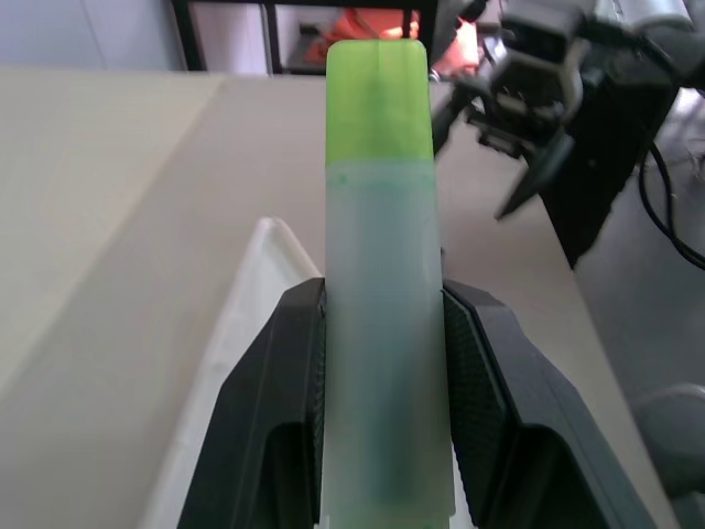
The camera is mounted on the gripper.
Query: How far into the scene is point [511, 345], counting from the camera, in cm? Round it.
Result: Approximately 7 cm
Query: What is the distance between the camera and point [435, 452], in cm? Round it.
Result: Approximately 8 cm
Query: Pick the nearer of point [399, 421] and point [184, 17].
Result: Point [399, 421]
Query: Estimate the distance that separates point [399, 421] and point [474, 509]. Measure in cm. Round it.
Result: Approximately 2 cm
Query: Tell me the distance between point [184, 17] and point [552, 390]. Measure in cm. Round it.
Result: Approximately 113 cm
Query: Where along the depth axis is point [372, 353], counting from the camera, in cm? Round it.
Result: Approximately 8 cm
Query: depth from camera for point [552, 390]
Measure in cm. Round it.
Result: Approximately 6 cm
